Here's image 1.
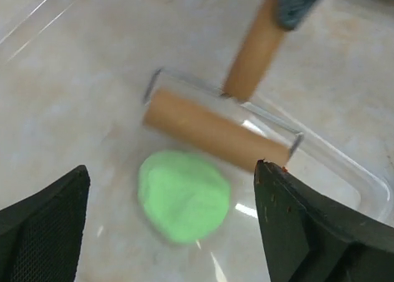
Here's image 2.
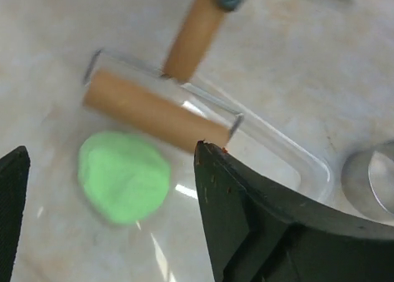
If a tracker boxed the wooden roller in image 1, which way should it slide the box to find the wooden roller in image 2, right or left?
left

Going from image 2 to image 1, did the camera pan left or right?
left

